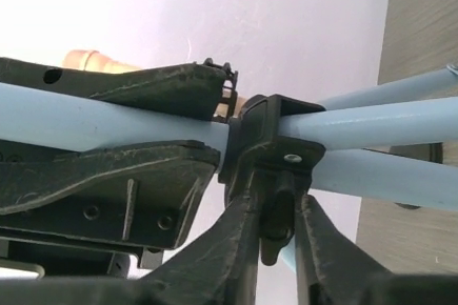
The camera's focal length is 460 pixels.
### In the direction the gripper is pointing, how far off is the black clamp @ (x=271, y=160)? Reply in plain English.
Approximately 0.010 meters.

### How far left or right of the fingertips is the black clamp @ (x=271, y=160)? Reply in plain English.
Estimate: 0.002 meters to the left.

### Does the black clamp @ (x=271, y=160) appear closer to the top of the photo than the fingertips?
Yes.

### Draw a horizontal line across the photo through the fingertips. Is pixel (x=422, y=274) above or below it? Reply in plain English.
Pixel (x=422, y=274) appears below the fingertips in the photo.

